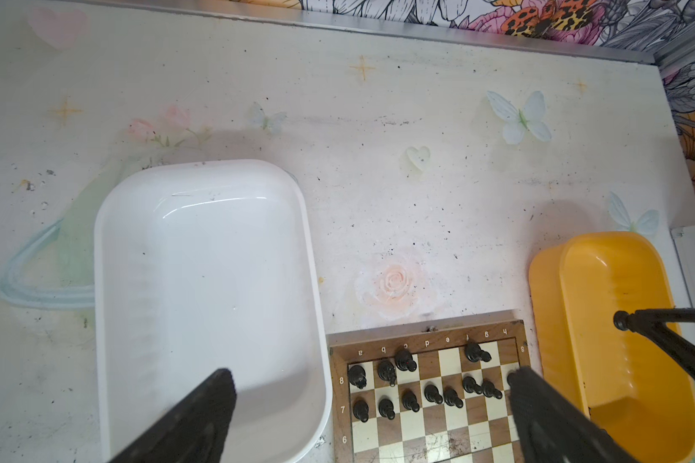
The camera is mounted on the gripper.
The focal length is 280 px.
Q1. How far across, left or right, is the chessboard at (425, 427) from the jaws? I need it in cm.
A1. Approximately 5.6 cm to the right.

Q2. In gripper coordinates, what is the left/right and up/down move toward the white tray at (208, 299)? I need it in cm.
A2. Move 16.5 cm to the left and 10.6 cm down.

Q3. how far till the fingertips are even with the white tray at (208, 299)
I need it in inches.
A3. Estimated 6.6 in.

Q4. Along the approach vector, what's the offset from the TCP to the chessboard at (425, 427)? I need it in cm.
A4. Still 11.7 cm.

